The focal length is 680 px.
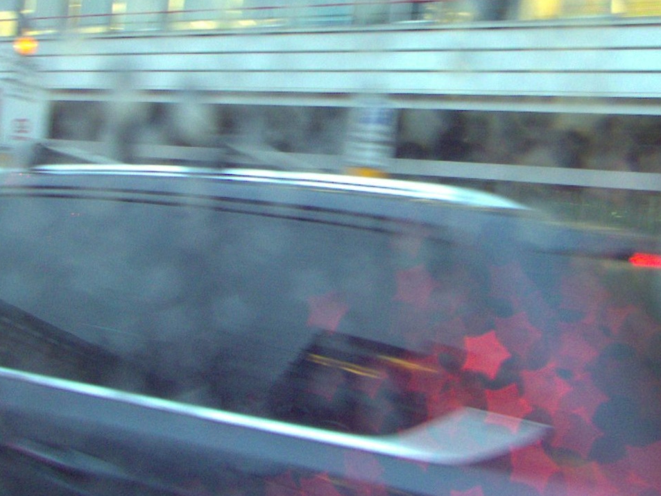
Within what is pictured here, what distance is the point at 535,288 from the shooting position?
1.32 m

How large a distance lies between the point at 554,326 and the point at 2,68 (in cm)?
1421

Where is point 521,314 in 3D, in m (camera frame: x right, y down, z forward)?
(0.36, 0.12, 1.34)

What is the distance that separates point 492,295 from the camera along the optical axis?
1.46m

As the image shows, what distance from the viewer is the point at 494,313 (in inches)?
56.2

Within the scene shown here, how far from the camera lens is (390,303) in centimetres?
143

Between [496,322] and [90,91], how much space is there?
14.4 meters

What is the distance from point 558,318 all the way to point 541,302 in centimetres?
8

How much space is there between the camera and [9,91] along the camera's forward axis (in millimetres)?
13331

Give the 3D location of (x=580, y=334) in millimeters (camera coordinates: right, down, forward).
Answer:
(467, 158, 1342)

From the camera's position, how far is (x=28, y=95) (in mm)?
13746

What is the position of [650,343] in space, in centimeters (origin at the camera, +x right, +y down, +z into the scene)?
(54, 16, 123)

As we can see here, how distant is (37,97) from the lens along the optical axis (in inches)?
549

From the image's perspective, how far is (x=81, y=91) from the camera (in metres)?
14.1

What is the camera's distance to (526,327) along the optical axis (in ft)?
4.48
